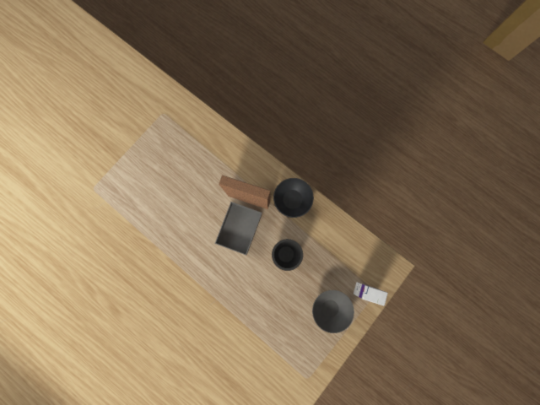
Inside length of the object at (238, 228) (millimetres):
90
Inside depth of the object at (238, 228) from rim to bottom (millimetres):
24
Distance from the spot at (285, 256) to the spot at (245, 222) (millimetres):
111
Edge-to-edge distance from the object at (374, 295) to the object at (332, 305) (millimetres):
16
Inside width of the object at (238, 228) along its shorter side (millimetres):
66
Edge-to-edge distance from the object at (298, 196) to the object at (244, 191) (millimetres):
6
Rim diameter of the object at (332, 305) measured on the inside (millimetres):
81
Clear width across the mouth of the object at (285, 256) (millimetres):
52
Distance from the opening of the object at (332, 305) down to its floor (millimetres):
34
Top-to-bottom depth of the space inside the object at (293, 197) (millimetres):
25
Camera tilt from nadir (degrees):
8
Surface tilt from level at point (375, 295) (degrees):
0
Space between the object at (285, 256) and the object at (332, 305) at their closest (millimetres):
72
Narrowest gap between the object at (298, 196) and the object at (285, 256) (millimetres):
47
